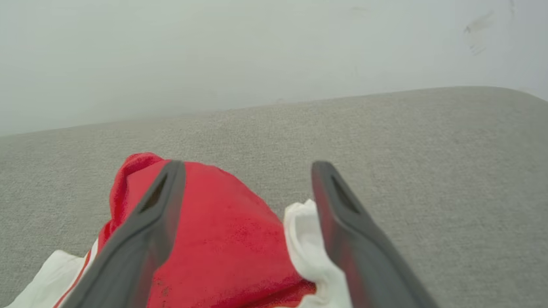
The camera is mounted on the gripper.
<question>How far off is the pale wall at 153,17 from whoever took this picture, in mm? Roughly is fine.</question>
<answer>541 mm</answer>
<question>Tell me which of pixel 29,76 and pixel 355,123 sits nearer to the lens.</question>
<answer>pixel 355,123</answer>
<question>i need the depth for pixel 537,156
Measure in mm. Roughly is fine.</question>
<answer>308 mm</answer>
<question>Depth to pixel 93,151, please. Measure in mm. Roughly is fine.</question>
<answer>369 mm</answer>
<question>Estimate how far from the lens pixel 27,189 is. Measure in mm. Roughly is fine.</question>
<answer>313 mm</answer>
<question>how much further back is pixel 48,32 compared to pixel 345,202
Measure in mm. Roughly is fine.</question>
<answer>452 mm</answer>
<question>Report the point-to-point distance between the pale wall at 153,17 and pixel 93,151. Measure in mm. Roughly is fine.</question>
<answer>294 mm</answer>
